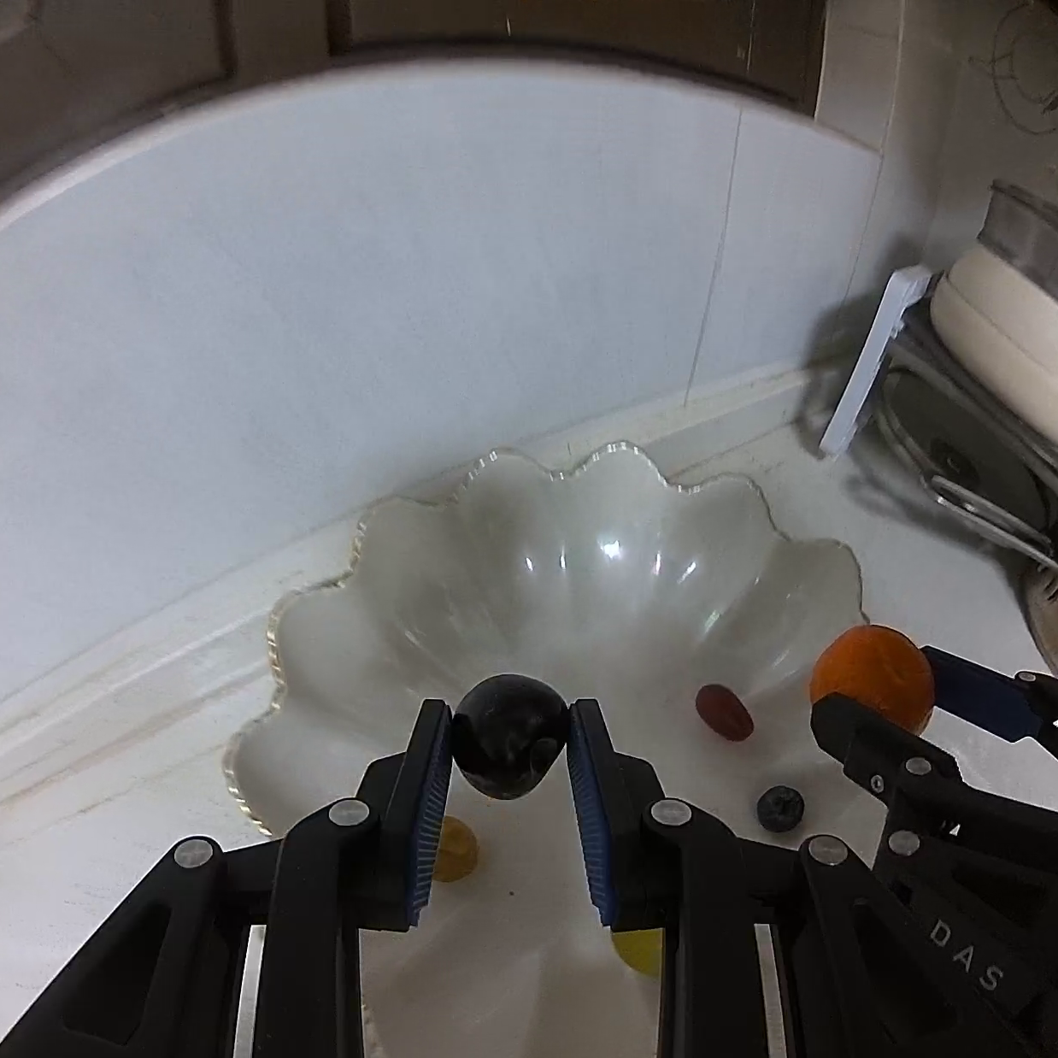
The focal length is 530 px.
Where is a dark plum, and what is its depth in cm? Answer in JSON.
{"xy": [510, 736], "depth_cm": 11.3}
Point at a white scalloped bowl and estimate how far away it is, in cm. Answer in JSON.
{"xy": [599, 548], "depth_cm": 26.5}
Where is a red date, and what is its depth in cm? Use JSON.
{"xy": [723, 712], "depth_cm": 22.7}
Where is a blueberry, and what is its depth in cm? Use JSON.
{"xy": [781, 808], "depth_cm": 19.8}
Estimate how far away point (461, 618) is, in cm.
25.5
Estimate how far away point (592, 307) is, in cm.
22.6
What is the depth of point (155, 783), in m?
0.221
